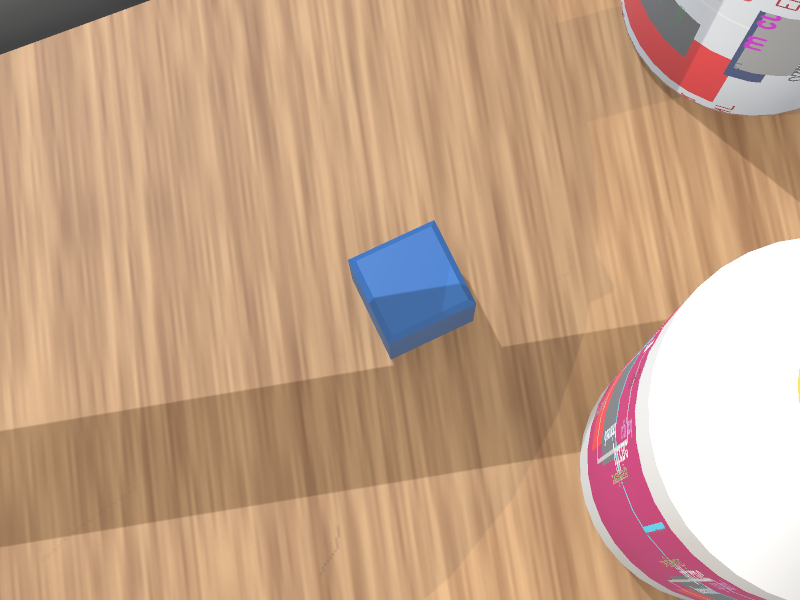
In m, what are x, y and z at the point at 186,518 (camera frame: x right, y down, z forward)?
(-0.052, 0.053, 0.308)

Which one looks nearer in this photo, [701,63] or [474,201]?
[701,63]

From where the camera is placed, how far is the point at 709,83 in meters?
0.31

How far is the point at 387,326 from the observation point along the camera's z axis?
29.5 cm

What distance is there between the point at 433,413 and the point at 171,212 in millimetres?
85

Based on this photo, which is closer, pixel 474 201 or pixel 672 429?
pixel 672 429

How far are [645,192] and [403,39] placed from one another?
0.07 meters

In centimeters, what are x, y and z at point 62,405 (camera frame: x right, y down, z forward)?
(-8.4, 2.6, 31.5)

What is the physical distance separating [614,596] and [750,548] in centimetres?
10.2

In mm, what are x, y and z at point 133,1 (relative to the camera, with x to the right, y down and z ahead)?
(-43, -49, 207)

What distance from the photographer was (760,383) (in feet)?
0.65

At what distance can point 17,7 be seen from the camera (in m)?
0.20

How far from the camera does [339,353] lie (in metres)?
0.32

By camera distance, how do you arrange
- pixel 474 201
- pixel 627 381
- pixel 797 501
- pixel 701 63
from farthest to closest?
pixel 474 201 → pixel 701 63 → pixel 627 381 → pixel 797 501

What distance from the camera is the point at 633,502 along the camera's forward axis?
246 mm

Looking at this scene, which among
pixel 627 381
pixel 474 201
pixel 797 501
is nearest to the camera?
pixel 797 501

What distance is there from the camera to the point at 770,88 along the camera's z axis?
1.004 ft

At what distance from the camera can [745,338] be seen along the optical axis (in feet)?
0.67

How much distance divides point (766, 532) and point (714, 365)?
2.8cm

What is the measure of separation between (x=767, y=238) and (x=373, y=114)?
105 mm

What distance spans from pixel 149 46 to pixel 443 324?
11.1cm

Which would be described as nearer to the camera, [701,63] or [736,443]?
[736,443]

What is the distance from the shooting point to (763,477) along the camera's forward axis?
0.648ft
